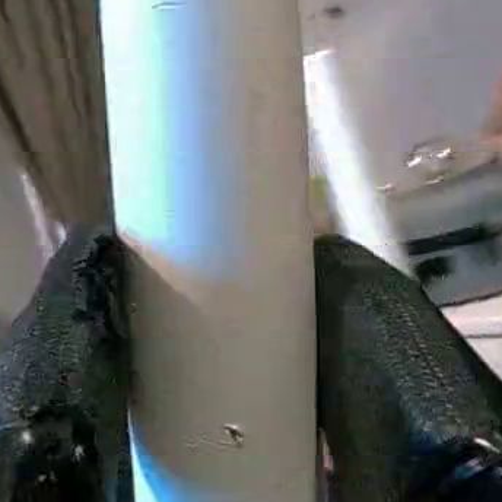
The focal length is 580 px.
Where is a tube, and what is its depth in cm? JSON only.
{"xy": [210, 139], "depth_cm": 8.6}
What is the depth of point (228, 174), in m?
0.086
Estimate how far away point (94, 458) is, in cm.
6.7
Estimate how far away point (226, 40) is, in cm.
8.5
